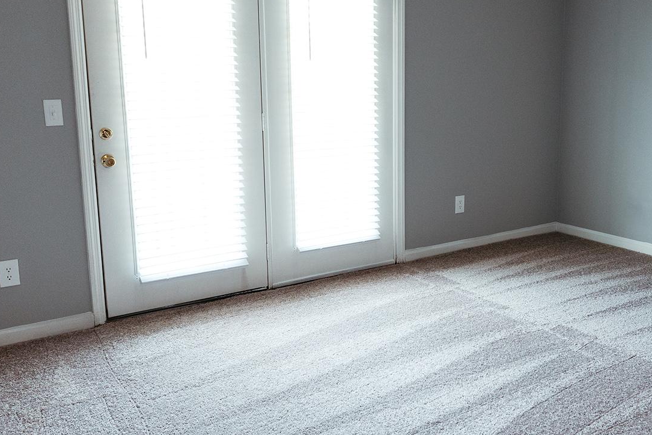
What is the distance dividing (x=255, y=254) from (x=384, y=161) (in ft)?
3.57

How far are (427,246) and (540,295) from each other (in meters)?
1.09

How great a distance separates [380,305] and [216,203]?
3.64 feet

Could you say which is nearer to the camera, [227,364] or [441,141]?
[227,364]

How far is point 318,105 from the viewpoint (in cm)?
410

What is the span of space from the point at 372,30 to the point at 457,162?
3.86 feet

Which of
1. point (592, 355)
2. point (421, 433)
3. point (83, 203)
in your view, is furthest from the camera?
point (83, 203)

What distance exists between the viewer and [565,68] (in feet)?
16.7

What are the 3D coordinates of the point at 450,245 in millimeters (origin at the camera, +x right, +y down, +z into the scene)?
(957, 205, 4846)

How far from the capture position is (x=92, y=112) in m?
3.51

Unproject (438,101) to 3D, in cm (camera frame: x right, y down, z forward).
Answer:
(82, -83, 456)

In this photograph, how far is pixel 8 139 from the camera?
3373mm

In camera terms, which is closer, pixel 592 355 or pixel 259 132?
pixel 592 355

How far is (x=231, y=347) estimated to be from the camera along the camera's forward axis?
11.0ft

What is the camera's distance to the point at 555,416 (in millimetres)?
2512

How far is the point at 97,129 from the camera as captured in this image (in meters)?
3.53

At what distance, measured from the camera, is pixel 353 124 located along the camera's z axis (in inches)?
167

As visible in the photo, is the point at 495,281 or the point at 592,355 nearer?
the point at 592,355

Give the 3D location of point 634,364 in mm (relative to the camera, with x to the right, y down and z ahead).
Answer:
(1447, 687, 2891)

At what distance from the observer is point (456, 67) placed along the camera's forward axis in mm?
4583

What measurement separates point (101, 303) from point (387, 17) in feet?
8.00

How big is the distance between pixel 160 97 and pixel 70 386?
58.6 inches

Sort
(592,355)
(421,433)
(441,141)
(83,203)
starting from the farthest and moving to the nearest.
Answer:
(441,141)
(83,203)
(592,355)
(421,433)
